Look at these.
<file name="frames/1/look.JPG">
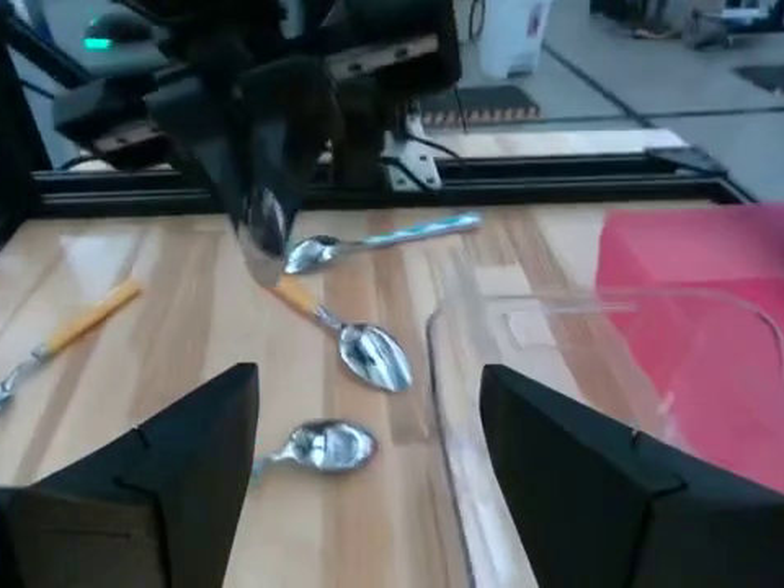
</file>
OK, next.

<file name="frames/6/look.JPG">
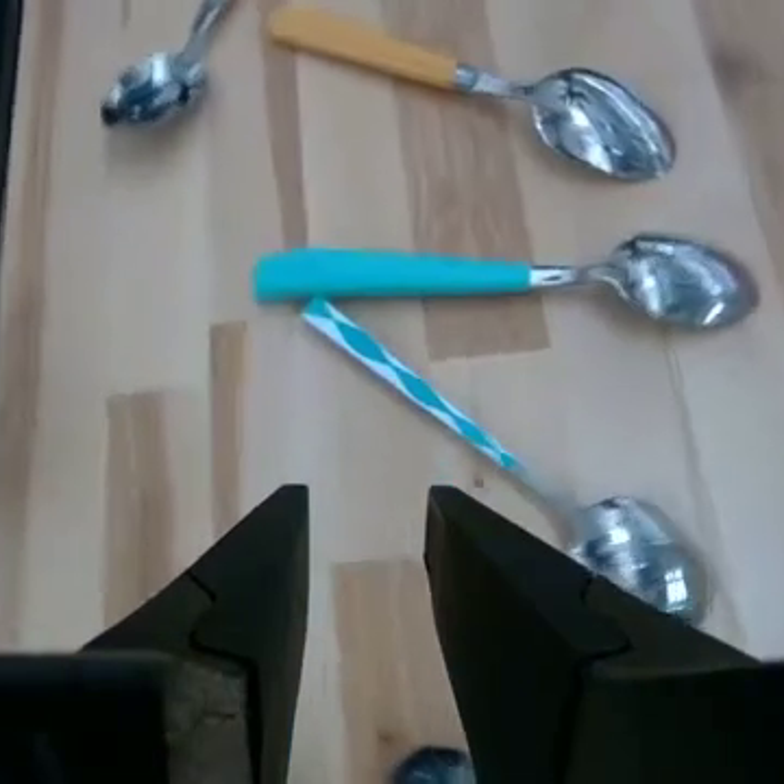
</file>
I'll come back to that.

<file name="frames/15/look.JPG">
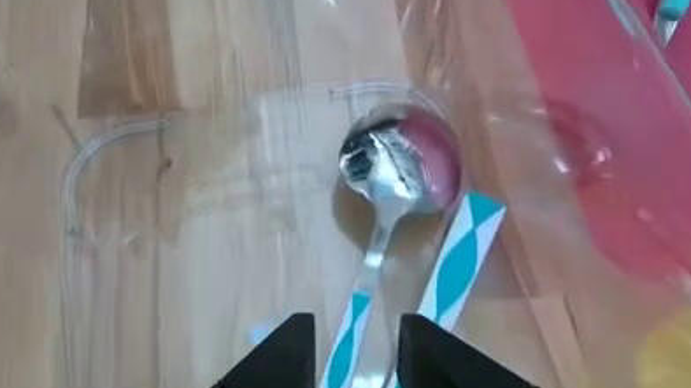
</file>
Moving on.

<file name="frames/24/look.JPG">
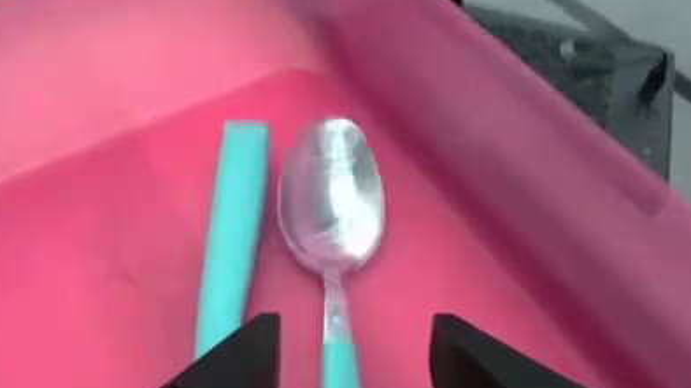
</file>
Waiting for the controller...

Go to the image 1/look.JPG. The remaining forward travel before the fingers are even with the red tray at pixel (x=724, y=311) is 288 millimeters.
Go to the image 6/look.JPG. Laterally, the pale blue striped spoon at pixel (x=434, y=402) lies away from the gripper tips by 39 millimeters right.
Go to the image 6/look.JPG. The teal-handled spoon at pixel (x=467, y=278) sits 185 millimeters from the gripper's fingertips.
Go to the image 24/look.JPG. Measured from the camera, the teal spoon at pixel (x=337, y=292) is 192 millimeters away.
